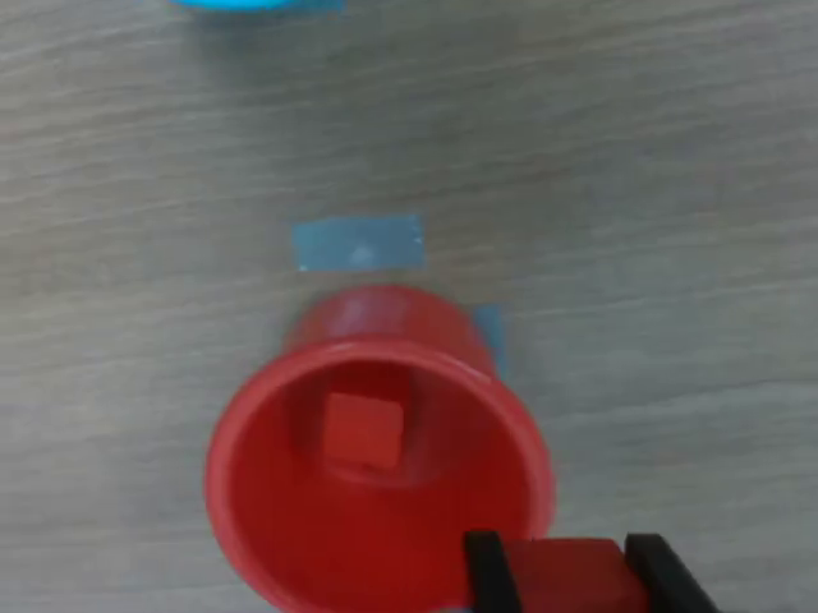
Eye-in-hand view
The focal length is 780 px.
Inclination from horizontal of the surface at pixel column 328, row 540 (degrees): 89°
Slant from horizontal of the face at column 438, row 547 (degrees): 86°
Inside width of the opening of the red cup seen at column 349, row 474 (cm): 8 centimeters
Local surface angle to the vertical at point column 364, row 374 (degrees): 12°
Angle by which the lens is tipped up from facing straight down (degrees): 20°
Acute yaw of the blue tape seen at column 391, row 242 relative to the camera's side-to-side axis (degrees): 3°
